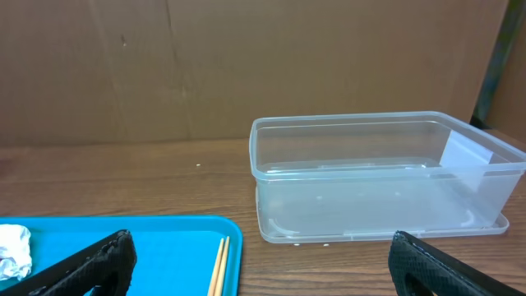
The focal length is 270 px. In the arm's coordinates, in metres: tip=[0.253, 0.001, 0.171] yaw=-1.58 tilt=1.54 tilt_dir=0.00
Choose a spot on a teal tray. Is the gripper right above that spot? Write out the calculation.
Teal tray: at (176, 239)
Going straight down, the gripper lands: below the picture
Gap right in the picture ≈ -0.119 m
Gap up in the picture ≈ 0.185 m
Picture right, in the arm's axes = (cos(yaw), sin(yaw)) = (cos(-1.58), sin(-1.58)) = (-0.009, -1.000)
Picture up, in the arm's axes = (-sin(yaw), cos(yaw)) = (1.000, -0.009)
Move = gap right × picture right + gap up × picture up = -0.119 × (-0.009, -1.000) + 0.185 × (1.000, -0.009) = (0.186, 0.117) m
New position = tip + move = (0.253, 0.001) + (0.186, 0.117) = (0.439, 0.118) m
Distance to move = √(0.186² + 0.117²) = 0.220 m
Lined up (within 0.02 m)? 0.220 ≥ 0.02, so no
